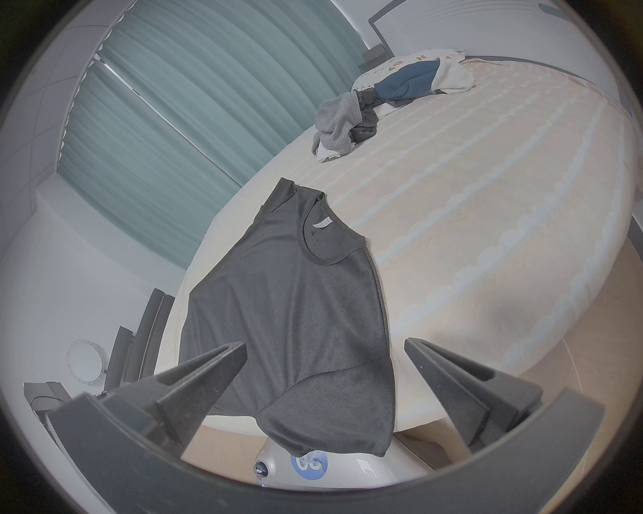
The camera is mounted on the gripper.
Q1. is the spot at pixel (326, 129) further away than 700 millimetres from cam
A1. nope

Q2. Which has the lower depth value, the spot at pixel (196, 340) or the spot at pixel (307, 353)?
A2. spot at pixel (307, 353)

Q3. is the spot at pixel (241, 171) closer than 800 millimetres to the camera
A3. nope

